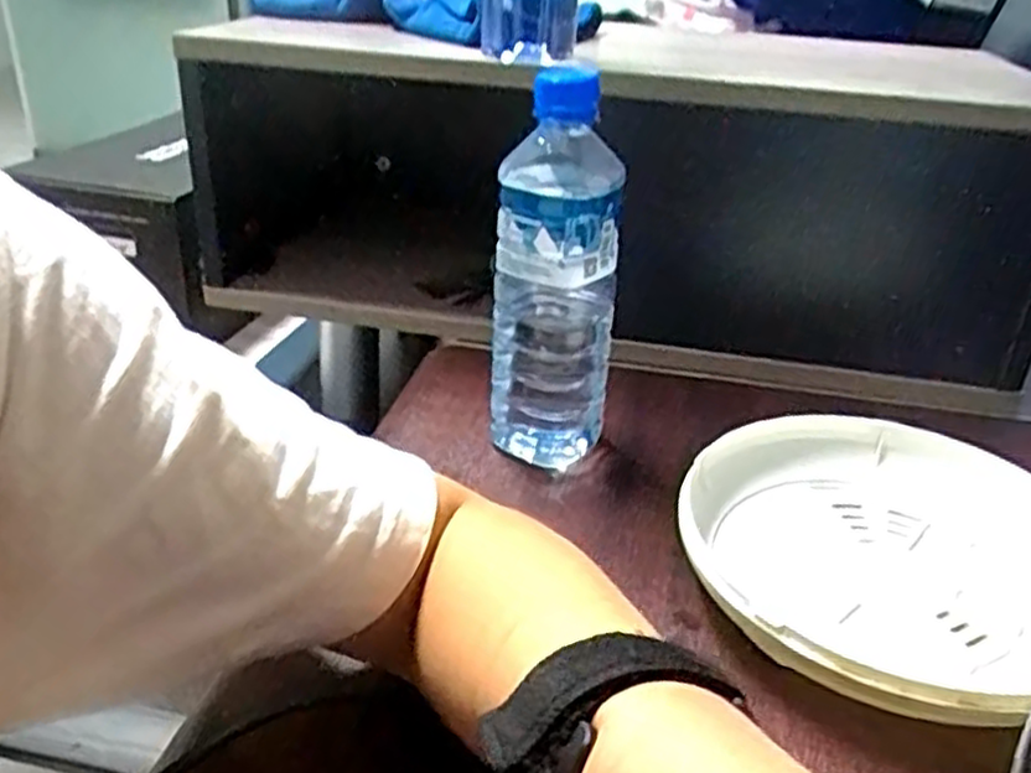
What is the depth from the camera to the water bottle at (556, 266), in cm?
49.1
